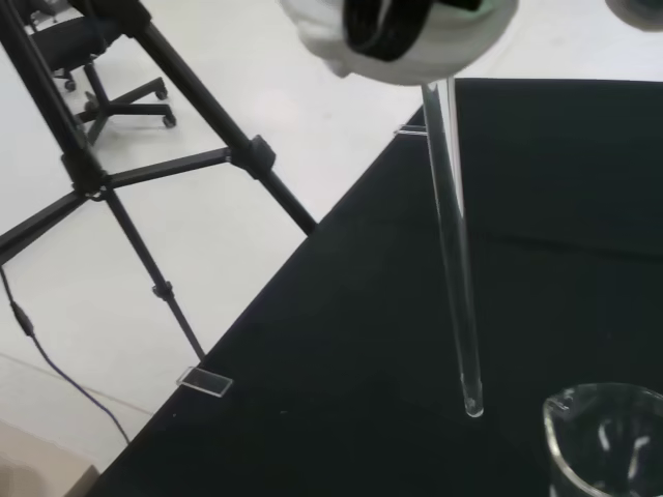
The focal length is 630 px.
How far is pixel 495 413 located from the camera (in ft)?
1.456

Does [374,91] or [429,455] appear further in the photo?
[374,91]

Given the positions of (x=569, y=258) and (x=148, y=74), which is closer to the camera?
(x=569, y=258)

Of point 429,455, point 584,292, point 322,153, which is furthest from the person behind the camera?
point 322,153

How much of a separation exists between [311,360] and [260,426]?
6.9cm

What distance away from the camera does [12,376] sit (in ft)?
5.967

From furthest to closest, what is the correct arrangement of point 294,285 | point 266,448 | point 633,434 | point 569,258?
point 294,285 > point 569,258 > point 266,448 > point 633,434

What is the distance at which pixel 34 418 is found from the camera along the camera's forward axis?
1665mm

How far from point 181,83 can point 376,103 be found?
2117 millimetres

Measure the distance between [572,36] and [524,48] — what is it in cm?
20.5

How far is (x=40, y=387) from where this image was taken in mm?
1754

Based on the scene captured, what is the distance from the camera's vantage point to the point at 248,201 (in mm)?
2246

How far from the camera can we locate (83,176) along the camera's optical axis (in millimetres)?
767

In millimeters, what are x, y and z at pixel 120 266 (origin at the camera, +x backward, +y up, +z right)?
(-2116, -58, -712)

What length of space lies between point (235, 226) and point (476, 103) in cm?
141.3

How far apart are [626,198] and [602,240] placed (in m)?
0.069

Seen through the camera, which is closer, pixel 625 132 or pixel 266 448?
pixel 266 448

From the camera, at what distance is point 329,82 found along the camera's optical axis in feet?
9.573

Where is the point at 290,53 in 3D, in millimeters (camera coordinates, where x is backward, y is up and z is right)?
(-3317, 1027, -230)

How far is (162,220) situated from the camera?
2.264 m

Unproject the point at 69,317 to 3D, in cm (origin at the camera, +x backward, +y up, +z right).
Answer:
(-195.4, -20.9, -81.1)

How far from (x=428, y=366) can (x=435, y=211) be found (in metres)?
0.208

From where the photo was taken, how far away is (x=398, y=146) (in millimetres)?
775
